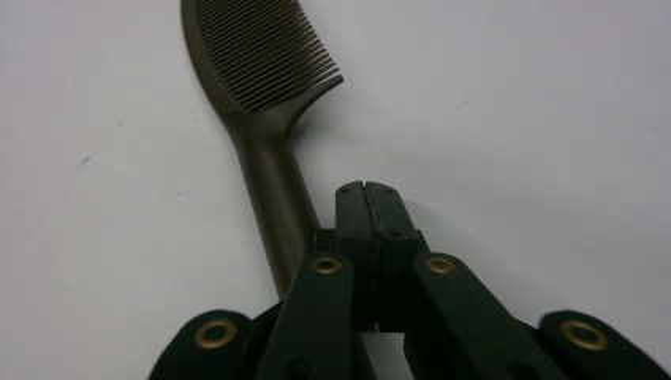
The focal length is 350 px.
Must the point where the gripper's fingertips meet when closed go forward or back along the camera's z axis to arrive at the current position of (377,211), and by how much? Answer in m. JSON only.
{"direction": "back", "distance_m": 0.031}

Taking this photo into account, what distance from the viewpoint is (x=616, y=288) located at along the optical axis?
0.104 meters

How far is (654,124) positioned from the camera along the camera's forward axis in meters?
0.125

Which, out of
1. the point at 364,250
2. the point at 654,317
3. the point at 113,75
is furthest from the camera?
the point at 113,75

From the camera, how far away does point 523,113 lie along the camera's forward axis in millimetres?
129

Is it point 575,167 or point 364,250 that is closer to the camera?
point 364,250

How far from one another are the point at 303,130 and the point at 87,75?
97mm

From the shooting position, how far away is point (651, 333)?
0.099 m

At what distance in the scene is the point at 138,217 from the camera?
119 mm

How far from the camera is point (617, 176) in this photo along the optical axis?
11.7cm

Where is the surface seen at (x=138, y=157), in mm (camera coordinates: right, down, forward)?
(-73, -12, 128)

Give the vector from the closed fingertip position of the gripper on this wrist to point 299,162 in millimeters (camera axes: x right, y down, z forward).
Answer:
(-21, -16, 12)

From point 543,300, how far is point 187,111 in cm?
14.1

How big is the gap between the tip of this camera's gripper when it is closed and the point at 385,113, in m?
0.042

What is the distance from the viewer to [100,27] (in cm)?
15.5

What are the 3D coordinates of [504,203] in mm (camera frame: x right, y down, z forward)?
(57, 5, 115)

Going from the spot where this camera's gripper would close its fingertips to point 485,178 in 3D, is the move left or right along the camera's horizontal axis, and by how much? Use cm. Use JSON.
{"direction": "right", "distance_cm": 4.3}

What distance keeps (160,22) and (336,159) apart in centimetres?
10.7

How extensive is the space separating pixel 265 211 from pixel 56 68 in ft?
0.429

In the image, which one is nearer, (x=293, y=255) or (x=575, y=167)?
(x=293, y=255)

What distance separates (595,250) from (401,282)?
76 millimetres

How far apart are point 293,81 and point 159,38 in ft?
0.288

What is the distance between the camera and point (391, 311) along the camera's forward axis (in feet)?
0.253

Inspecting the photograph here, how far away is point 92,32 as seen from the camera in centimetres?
15.4

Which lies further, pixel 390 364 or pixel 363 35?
pixel 363 35

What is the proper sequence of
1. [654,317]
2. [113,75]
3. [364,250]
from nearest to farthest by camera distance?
[364,250] < [654,317] < [113,75]

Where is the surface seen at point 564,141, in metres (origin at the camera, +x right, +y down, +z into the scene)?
(0.083, -0.017, 0.123)
